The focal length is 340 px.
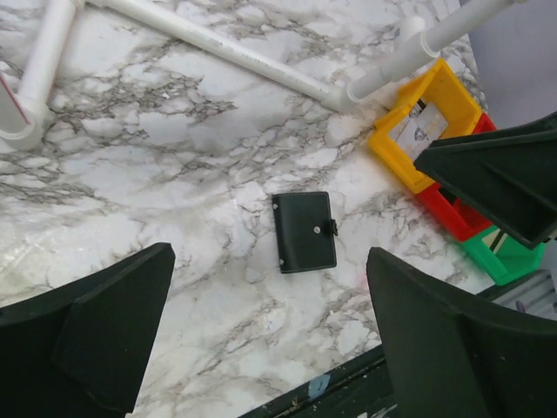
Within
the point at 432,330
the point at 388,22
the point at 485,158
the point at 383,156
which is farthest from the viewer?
the point at 388,22

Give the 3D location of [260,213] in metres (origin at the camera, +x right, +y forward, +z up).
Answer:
(-0.027, 0.451, -0.001)

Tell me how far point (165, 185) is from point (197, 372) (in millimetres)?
220

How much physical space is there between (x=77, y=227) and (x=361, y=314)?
1.268 ft

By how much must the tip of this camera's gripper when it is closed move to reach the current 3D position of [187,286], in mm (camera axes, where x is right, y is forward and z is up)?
(-103, 249, -67)

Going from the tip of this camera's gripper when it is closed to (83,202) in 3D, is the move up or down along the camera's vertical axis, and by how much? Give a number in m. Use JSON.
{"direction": "up", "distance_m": 0.030}

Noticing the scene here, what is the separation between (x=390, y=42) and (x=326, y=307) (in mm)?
474

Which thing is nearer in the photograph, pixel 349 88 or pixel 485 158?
pixel 485 158

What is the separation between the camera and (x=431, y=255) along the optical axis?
0.577 meters

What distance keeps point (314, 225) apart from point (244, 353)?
0.184 m

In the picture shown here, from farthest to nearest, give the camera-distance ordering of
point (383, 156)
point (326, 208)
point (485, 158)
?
point (383, 156)
point (326, 208)
point (485, 158)

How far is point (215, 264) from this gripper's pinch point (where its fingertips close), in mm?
280

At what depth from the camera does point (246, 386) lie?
1.357 feet

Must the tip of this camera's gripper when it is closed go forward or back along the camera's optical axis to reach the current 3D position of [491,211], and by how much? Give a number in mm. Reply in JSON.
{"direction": "forward", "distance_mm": 47}

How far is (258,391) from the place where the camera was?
1.375ft

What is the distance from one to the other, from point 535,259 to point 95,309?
698mm

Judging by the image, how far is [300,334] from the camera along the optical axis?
0.453 m

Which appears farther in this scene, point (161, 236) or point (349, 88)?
point (349, 88)

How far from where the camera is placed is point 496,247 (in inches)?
25.17

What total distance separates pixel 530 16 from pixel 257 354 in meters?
0.770

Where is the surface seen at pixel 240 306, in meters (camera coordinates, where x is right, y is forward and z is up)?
(-0.050, 0.423, -0.115)

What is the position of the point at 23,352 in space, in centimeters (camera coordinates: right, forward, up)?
(-5.0, 6.5, -2.7)

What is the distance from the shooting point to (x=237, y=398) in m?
0.406

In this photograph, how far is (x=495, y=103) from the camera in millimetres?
722

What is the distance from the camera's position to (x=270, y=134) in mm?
473

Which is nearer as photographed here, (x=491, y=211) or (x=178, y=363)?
(x=491, y=211)

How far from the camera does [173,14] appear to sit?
16.02 inches
